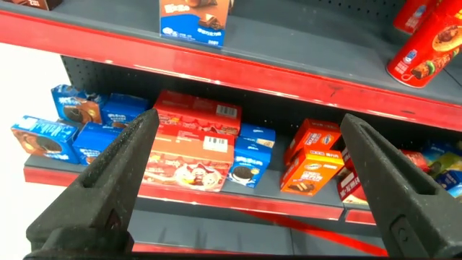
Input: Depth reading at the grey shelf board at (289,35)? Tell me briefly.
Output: 16.5 inches or so.
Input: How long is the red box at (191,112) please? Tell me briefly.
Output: Around 9.1 inches long.
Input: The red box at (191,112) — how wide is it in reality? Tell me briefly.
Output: Just about 3.6 inches.
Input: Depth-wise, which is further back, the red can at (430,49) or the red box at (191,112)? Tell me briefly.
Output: The red box is more distant.
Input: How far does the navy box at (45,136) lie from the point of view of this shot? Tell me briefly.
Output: 22.5 inches or so.
